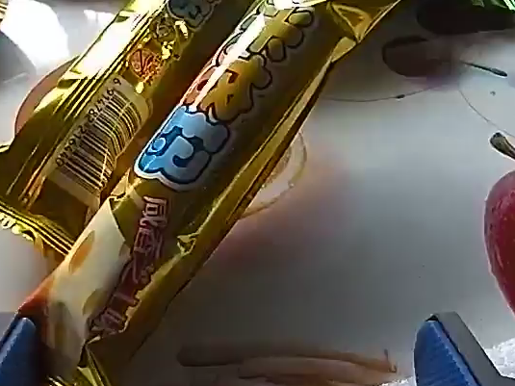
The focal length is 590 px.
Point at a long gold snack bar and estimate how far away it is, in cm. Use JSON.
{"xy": [228, 131], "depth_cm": 12.1}
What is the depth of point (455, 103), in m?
0.168
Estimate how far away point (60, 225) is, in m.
0.130
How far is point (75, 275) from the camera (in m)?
0.114
